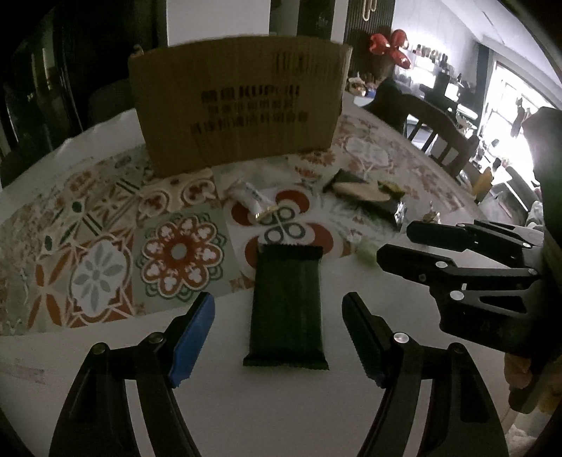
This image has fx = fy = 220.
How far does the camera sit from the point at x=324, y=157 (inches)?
10.3

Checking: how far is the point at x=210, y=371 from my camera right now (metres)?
0.113

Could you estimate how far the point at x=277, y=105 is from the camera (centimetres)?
19.8

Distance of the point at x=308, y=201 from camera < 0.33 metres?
Yes

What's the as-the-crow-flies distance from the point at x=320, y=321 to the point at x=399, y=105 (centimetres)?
64.9

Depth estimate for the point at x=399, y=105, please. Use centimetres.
47.2

